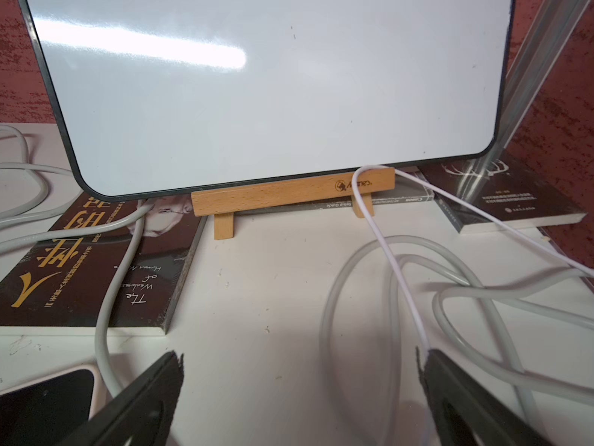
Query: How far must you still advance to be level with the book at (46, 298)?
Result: 8.8 centimeters along the approach axis.
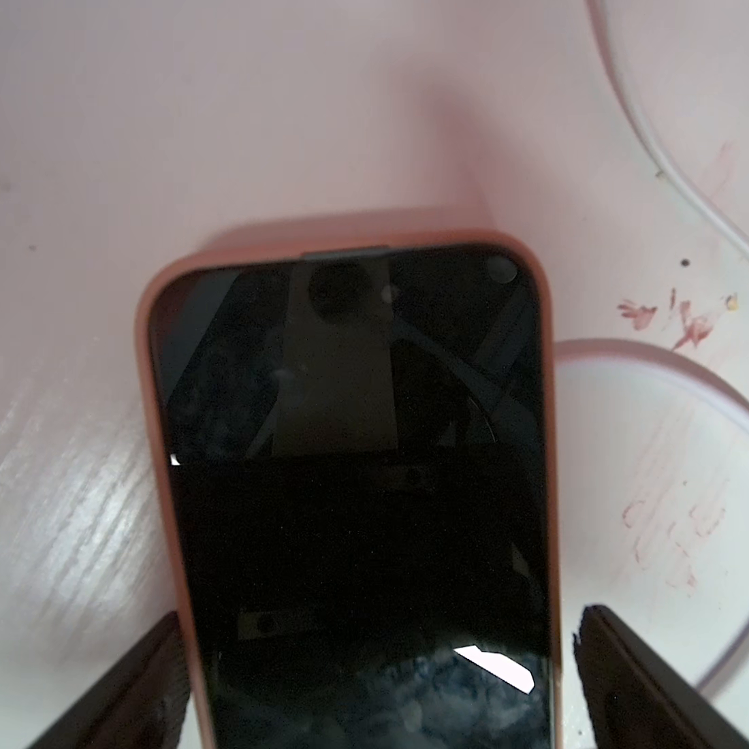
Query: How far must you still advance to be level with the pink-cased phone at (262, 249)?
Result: 2.7 centimeters along the approach axis.
